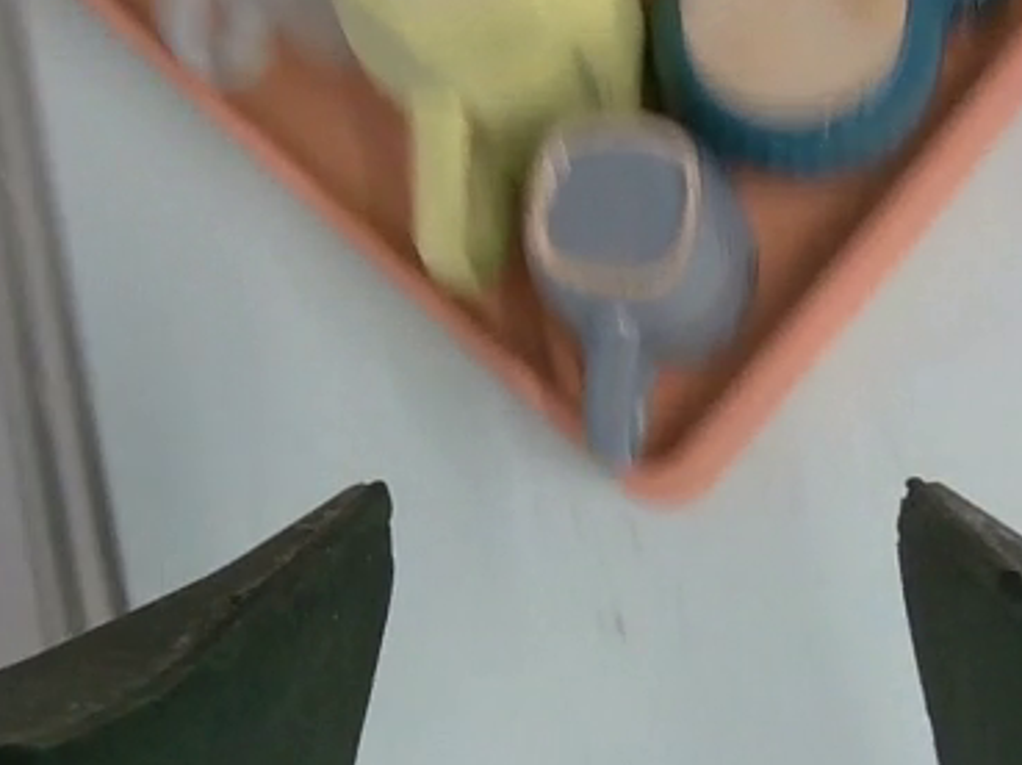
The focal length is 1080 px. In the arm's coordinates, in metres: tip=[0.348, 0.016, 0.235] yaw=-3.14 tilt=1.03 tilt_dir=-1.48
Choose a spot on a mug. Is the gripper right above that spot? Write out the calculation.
Mug: pixel (804, 12)
Going straight down, the gripper lands at: (736, 505)
Offset right in the image: about 0.026 m
Offset up in the image: about 0.132 m
Image right, in the arm's axes = (cos(yaw), sin(yaw)) = (cos(-3.14), sin(-3.14)) = (-1.000, -0.002)
Image up, in the arm's axes = (-sin(yaw), cos(yaw)) = (0.002, -1.000)
Move = offset right * image right + offset up * image up = 0.026 * (-1.000, -0.002) + 0.132 * (0.002, -1.000) = (-0.026, -0.132) m
New position = tip + move = (0.348, 0.016) + (-0.026, -0.132) = (0.322, -0.116) m
Length of the move = sqrt((-0.026)^2 + (-0.132)^2) = 0.135 m
Lined up (within 0.02 m)? 0.135 >= 0.02, so no
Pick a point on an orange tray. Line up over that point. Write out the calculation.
Orange tray: pixel (311, 123)
Going straight down, the gripper lands at: (736, 505)
Offset right in the image: about -0.146 m
Offset up in the image: about 0.133 m
Image right, in the arm's axes = (cos(yaw), sin(yaw)) = (cos(-3.14), sin(-3.14)) = (-1.000, -0.002)
Image up, in the arm's axes = (-sin(yaw), cos(yaw)) = (0.002, -1.000)
Move = offset right * image right + offset up * image up = -0.146 * (-1.000, -0.002) + 0.133 * (0.002, -1.000) = (0.146, -0.133) m
New position = tip + move = (0.348, 0.016) + (0.146, -0.133) = (0.494, -0.117) m
Length of the move = sqrt(0.146^2 + (-0.133)^2) = 0.197 m
Already lined up (within 0.02 m)? 0.197 >= 0.02, so no
